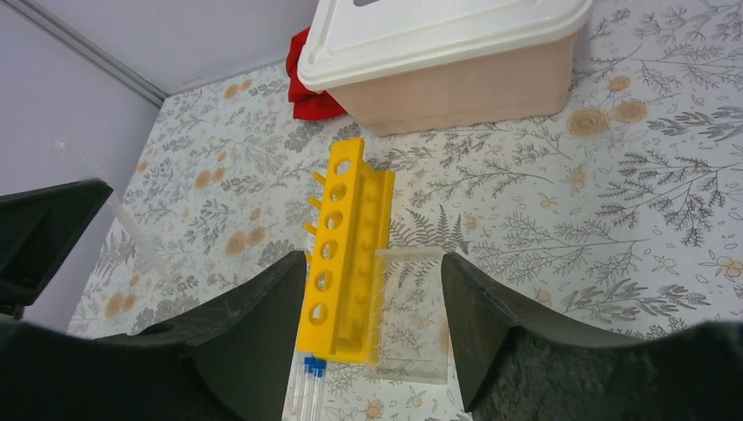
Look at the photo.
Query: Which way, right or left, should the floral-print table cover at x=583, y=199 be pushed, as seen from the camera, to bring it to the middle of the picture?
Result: left
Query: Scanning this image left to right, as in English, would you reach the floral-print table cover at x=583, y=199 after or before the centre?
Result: after
